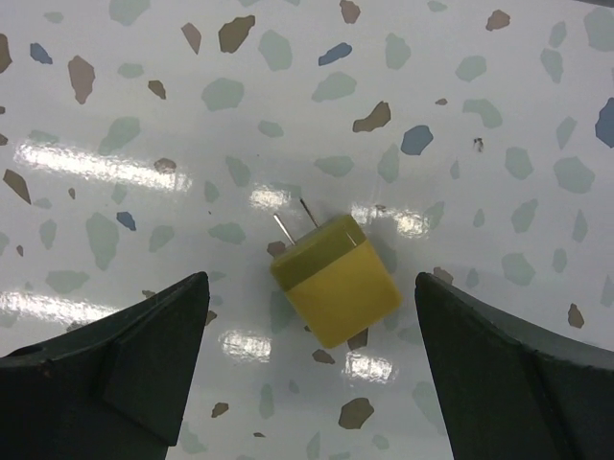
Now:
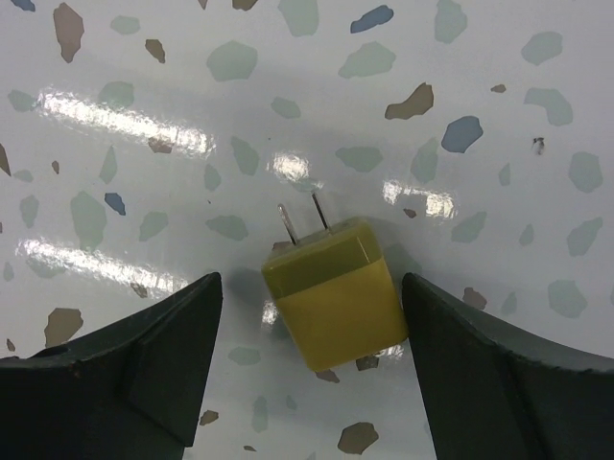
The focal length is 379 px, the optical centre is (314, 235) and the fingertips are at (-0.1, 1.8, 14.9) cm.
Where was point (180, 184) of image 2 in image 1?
[184, 200]
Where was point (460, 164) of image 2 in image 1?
[417, 164]
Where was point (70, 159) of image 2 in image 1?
[85, 185]
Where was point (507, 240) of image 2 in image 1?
[464, 223]
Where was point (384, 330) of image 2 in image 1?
[378, 303]
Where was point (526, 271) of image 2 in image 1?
[482, 249]
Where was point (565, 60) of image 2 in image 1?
[490, 77]
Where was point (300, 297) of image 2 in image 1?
[305, 286]
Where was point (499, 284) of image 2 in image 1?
[461, 261]
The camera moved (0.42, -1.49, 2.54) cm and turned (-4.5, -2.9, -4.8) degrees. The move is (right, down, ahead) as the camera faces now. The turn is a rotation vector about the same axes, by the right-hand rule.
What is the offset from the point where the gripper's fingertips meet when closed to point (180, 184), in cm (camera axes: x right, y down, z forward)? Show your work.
Match in image 1: (184, 200)
Lens distortion: small
With the camera's turn undone = (184, 200) rotated by (4.5, 2.9, 4.8) degrees = (208, 161)
Parallax in x = 208 - 180 = 28 px
Pixels from centre = 208 - 314 = -106 px
Depth = (focal length · move right - pixels from centre · move ahead) / parallax = (379 · 0.42 - (-106) · 2.54) / 28 = (159.18 - (-269.24)) / 28 = 428.42 / 28 = 15.3 cm
Right of the camera = (x - centre x) · depth / focal length = (180 - 314) · 15.3 / 379 = -5.4 cm
Down from the camera = (y - centre y) · depth / focal length = (184 - 235) · 15.3 / 379 = -2.1 cm
From the fingertips = (right, down, depth) - fingertips = (-5.4, -2.1, 15.3) - (-0.1, 1.8, 14.9) = (-5.3, -3.9, 0.4) cm
Would closing now pinch that exact spot? no
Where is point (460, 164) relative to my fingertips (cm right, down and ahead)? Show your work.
Match in image 1: (417, 164)
Lens distortion: small
With the camera's turn undone = (417, 164) rotated by (4.5, 2.9, 4.8) degrees = (447, 141)
Parallax in y = 141 - 164 = -23 px
Pixels from centre = 141 - 235 = -94 px
Depth = (focal length · move down - pixels from centre · move ahead) / parallax = (379 · (-1.49) - (-94) · 2.54) / (-23) = (-564.71 - (-238.76)) / (-23) = -325.95 / (-23) = 14.2 cm
Right of the camera = (x - centre x) · depth / focal length = (460 - 314) · 14.2 / 379 = 5.5 cm
Down from the camera = (y - centre y) · depth / focal length = (164 - 235) · 14.2 / 379 = -2.7 cm
From the fingertips = (right, down, depth) - fingertips = (5.5, -2.7, 14.2) - (-0.1, 1.8, 14.9) = (5.6, -4.5, -0.7) cm
Would closing now pinch that exact spot? no
